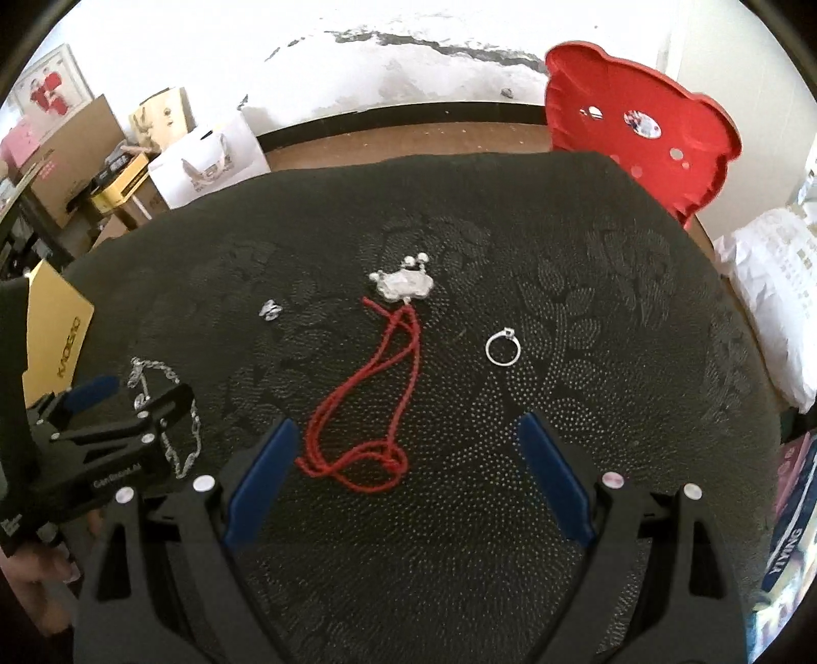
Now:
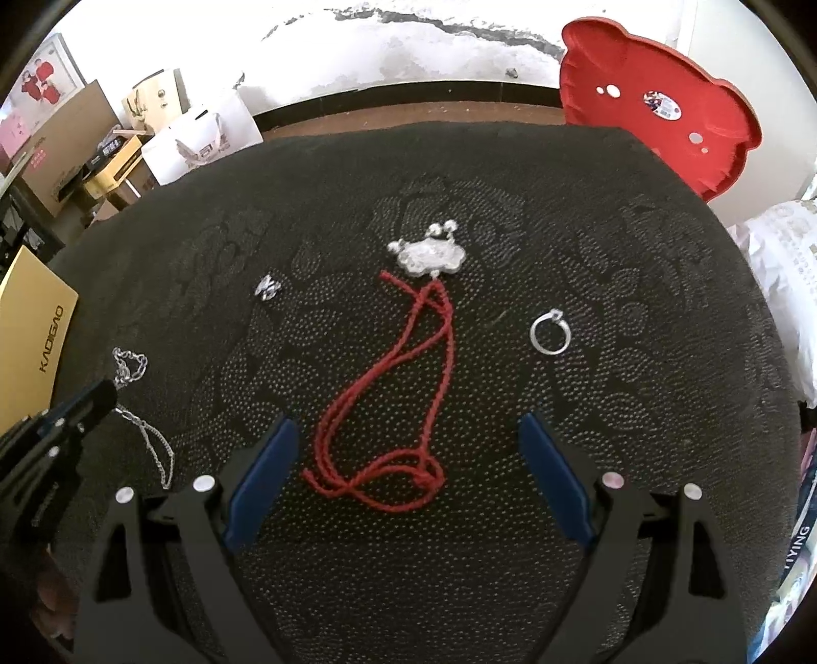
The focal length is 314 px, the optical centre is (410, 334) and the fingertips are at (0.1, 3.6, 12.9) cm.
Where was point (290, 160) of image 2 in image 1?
[291, 194]
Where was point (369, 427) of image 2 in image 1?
[350, 424]
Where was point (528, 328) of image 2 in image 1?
[484, 344]
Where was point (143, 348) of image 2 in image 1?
[162, 357]
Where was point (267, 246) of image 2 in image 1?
[270, 273]
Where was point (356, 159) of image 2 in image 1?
[348, 195]
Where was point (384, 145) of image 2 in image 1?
[373, 181]
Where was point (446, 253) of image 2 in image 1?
[417, 281]
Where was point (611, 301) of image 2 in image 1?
[564, 318]
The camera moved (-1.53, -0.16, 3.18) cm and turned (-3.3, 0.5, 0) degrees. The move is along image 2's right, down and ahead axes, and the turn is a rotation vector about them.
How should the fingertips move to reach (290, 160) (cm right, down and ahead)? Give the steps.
Match in image 1: (291, 194)
Lens distortion: too large to triangulate
Depth by eye ≈ 22.0 cm
Right of the camera ≈ -10.0 cm
Down from the camera ≈ -14.6 cm
From the fingertips = (right, down, depth) − fingertips = (-10.0, -14.6, 22.0) − (0.1, 3.6, 12.9) = (-10.1, -18.2, 9.1) cm
Between the fingers? no
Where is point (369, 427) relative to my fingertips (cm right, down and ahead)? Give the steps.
Match in image 1: (350, 424)
Lens distortion: small
Corrected for the turn = (350, 424) rotated by (3.3, -0.5, 0) degrees = (348, 405)
Parallax in y = 405 − 427 = -22 px
Pixels from centre = 405 − 334 = 71 px
Depth = (focal length × move down − pixels from centre × move ahead) / parallax = (314 × (-0.16) − 71 × 3.18) / (-22) = (-50.24 − 225.78) / (-22) = -276.02 / (-22) = 12.5 cm
Right of the camera = (x − centre x) × depth / focal length = (369 − 410) × 12.5 / 314 = -1.6 cm
Down from the camera = (y − centre y) × depth / focal length = (427 − 334) × 12.5 / 314 = 3.7 cm
From the fingertips = (right, down, depth) − fingertips = (-1.6, 3.7, 12.5) − (0.1, 3.6, 12.9) = (-1.7, 0.1, -0.4) cm
Between the fingers? yes
